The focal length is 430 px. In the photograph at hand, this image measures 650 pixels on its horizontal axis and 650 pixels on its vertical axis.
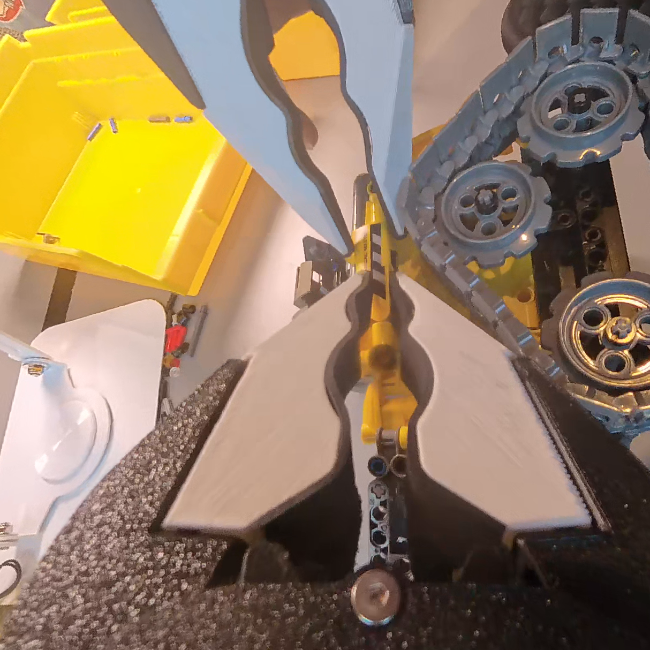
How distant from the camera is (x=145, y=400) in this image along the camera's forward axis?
369 mm

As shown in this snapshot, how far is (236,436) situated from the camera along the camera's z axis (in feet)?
0.267

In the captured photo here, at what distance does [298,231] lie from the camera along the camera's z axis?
0.359 meters

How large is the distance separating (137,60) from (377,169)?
0.391 metres

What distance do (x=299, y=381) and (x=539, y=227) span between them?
0.090 meters

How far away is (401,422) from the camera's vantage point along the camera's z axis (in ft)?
0.452

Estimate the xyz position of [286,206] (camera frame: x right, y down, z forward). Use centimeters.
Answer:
(-2.8, -10.0, 37.5)

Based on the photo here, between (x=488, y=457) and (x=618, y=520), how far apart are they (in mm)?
21

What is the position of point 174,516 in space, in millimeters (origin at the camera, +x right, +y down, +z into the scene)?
(-22, 29, 69)

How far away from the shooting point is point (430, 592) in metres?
0.051

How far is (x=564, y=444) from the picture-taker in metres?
0.071

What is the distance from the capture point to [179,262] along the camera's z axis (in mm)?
342

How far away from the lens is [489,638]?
0.152 feet

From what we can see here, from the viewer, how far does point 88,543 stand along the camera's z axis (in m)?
0.067

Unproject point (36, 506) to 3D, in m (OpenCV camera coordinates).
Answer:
(-0.219, 0.141, 0.377)
